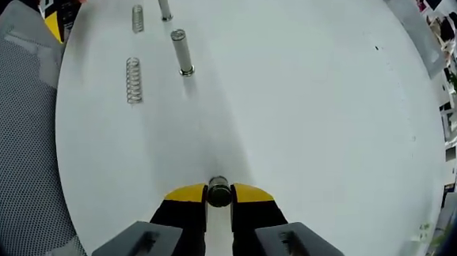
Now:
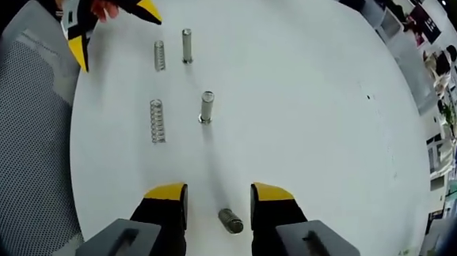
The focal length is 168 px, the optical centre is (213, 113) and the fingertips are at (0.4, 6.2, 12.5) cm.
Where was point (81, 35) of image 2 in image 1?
[57, 11]
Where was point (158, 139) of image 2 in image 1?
[135, 99]
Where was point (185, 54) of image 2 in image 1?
[164, 12]
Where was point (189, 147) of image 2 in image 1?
[169, 103]
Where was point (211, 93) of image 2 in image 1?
[180, 30]
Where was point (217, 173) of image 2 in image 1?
[203, 132]
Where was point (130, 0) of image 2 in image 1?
out of view
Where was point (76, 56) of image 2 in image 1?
[51, 32]
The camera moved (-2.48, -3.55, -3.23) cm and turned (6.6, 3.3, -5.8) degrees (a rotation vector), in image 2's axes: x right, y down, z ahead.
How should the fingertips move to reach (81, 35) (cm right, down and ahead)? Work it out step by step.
Same point in image 1: (57, 11)
Lens distortion: too large to triangulate
Depth by eye: about 14.0 cm
Right of the camera: about -15.9 cm
Down from the camera: about -9.5 cm
Offset = (right, down, depth) - fingertips = (-15.9, -9.5, 14.0) - (0.4, 6.2, 12.5) = (-16.3, -15.7, 1.5) cm
Between the fingers? no
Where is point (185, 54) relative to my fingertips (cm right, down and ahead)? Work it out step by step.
Same point in image 1: (164, 12)
Lens distortion: too large to triangulate
Depth by eye: about 22.8 cm
Right of the camera: about -3.9 cm
Down from the camera: about -8.3 cm
Offset = (right, down, depth) - fingertips = (-3.9, -8.3, 22.8) - (0.4, 6.2, 12.5) = (-4.3, -14.5, 10.3) cm
Between the fingers? no
